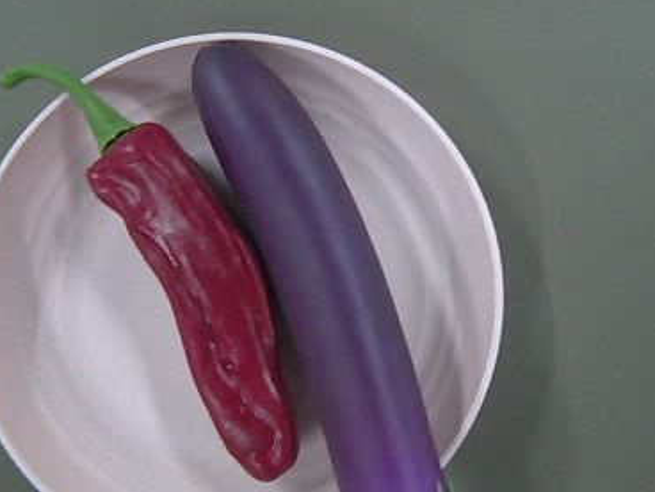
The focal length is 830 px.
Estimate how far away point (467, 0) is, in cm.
34.7
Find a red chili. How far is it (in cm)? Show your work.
Location: (187, 236)
Endpoints: (72, 76), (297, 440)
Span in the image = sqrt((297 - 72)^2 + (440 - 76)^2) = 428 px
Actual span ≈ 15.6 cm
Depth = focal length * actual span / span in the image = 830 * 15.6 / 428 = 30.3 cm
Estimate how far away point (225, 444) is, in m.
0.301
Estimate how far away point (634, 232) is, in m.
0.337
